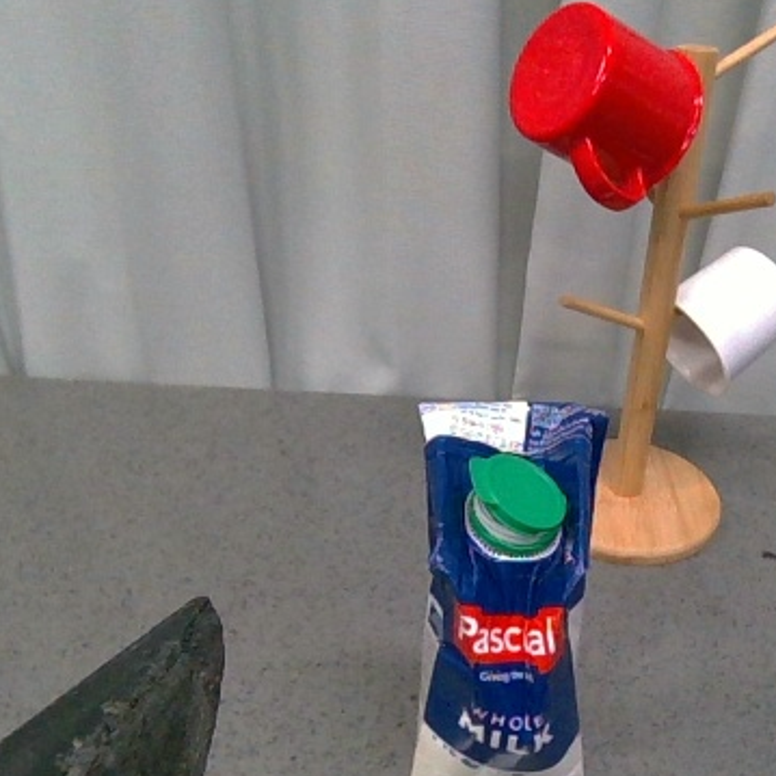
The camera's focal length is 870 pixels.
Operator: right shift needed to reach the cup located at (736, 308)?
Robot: Yes.
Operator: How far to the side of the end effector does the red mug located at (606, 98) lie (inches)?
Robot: 1.5 in to the right.
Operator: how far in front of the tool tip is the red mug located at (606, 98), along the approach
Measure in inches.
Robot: 13.2 in.
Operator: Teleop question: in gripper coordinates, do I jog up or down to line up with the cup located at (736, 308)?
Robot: Down.
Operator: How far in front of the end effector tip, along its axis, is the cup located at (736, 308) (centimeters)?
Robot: 41.3 cm.
